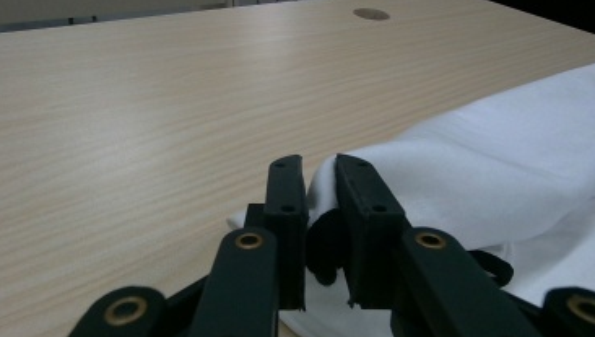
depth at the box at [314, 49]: Not found.
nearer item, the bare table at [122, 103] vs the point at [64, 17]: The bare table at [122, 103].
